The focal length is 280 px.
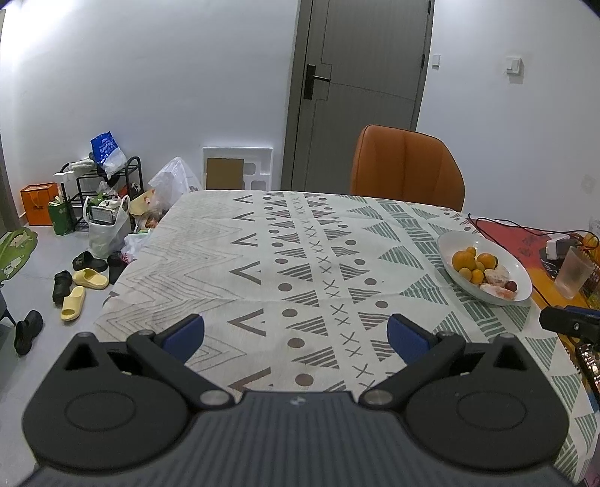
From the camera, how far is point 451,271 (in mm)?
392

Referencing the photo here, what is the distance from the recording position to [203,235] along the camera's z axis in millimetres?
450

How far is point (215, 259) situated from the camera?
1.304ft

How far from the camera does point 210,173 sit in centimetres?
170.4

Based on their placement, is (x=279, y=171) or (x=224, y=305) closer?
(x=224, y=305)

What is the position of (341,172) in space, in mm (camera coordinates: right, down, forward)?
(300, -536, 1842)

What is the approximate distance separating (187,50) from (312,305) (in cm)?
176.1

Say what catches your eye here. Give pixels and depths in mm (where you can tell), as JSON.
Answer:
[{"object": "dark red fruit", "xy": [511, 287], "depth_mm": 370}, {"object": "chair", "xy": [407, 167], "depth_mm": 907}, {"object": "bowl", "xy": [450, 244], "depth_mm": 460}, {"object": "cloth", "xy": [263, 262], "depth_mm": 399}, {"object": "cup", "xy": [574, 274]}]

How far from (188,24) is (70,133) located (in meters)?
1.153

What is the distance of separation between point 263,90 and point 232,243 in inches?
57.22

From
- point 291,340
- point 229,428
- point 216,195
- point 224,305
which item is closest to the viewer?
point 229,428

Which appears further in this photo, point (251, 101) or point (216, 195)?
point (251, 101)

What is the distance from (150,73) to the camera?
52.55 inches

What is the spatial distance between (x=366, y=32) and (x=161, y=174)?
1.572 m

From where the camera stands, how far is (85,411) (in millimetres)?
43

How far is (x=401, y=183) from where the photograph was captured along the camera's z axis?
0.917 meters

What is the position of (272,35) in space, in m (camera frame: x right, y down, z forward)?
(-0.155, -1.303, 1.311)

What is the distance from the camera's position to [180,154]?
1662mm
